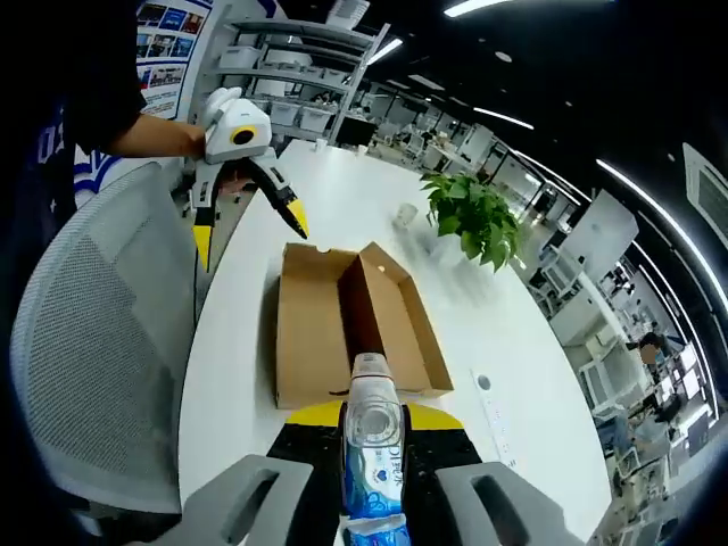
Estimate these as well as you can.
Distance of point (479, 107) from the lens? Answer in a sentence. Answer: The z-distance from the camera to point (479, 107) is 4390 mm.
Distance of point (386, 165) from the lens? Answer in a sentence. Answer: The z-distance from the camera to point (386, 165) is 1541 mm.
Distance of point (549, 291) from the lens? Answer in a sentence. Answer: The z-distance from the camera to point (549, 291) is 2832 mm.
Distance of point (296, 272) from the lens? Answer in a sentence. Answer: The z-distance from the camera to point (296, 272) is 483 mm.
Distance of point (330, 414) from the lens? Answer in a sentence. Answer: The z-distance from the camera to point (330, 414) is 92 mm.
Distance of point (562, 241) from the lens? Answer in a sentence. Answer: The z-distance from the camera to point (562, 241) is 3999 mm.
